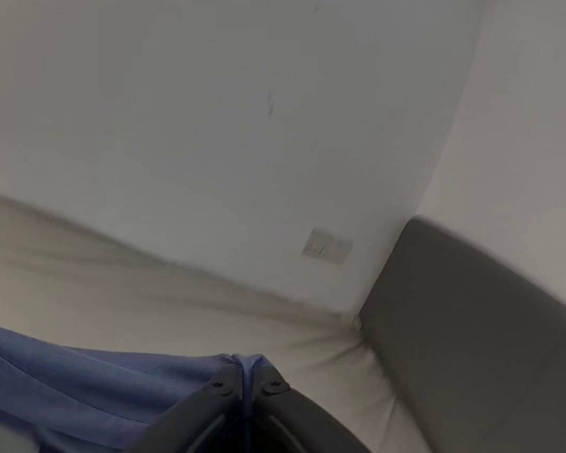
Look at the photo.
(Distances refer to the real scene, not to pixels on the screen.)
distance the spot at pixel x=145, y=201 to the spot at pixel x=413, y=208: 1018mm
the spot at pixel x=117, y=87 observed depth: 829mm
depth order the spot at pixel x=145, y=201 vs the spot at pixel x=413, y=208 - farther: the spot at pixel x=413, y=208
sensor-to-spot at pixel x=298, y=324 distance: 1001mm
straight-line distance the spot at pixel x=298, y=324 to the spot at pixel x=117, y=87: 1026mm
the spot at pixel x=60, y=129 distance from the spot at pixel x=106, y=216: 369mm
